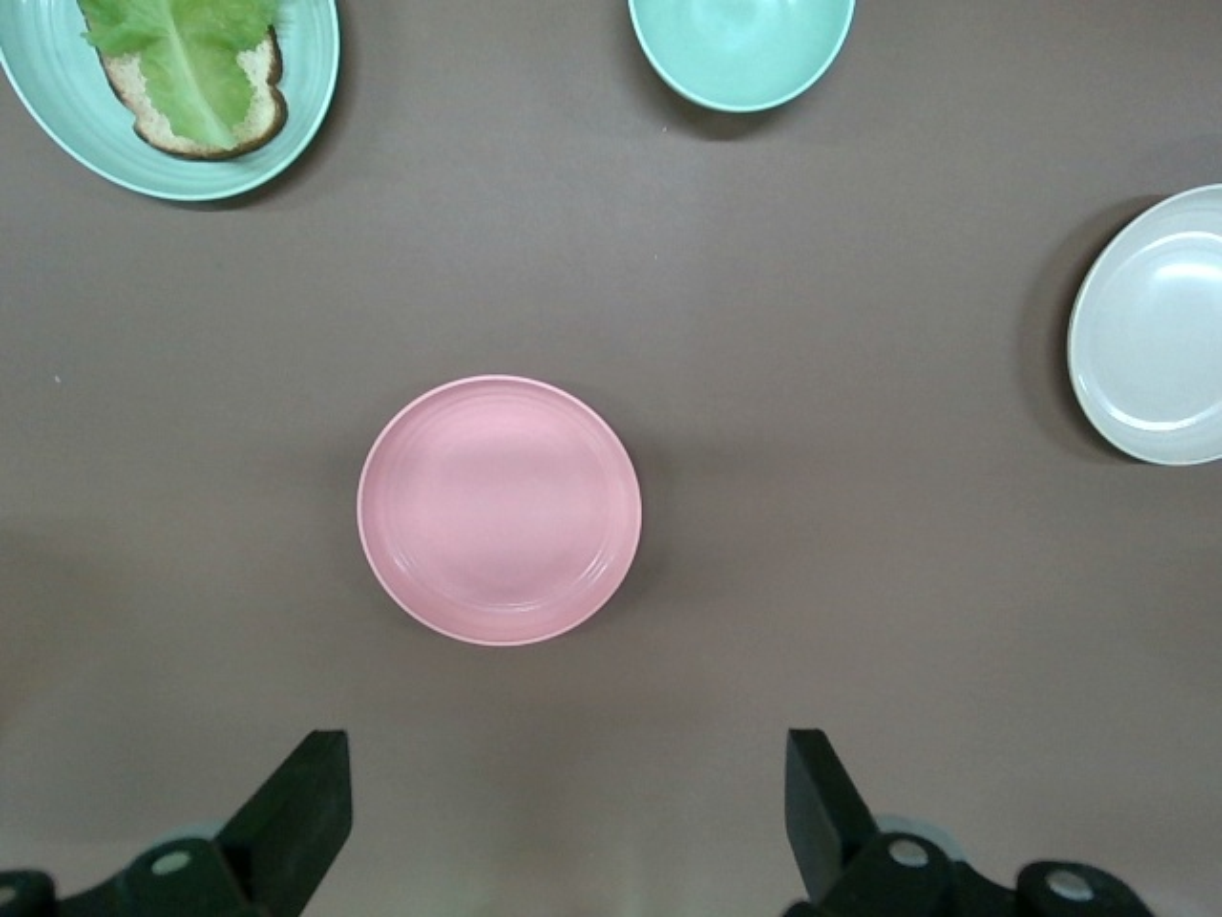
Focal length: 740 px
Question: Not the length, the width: how wide is the pink plate seen at 501,509? Roughly is fine.
Answer: The real-world width of the pink plate seen at 501,509 is close to 20 cm.

Question: What's the camera's distance to the pink plate seen at 501,509? Roughly is fine.
Answer: The camera sees the pink plate seen at 501,509 at a depth of 54 cm.

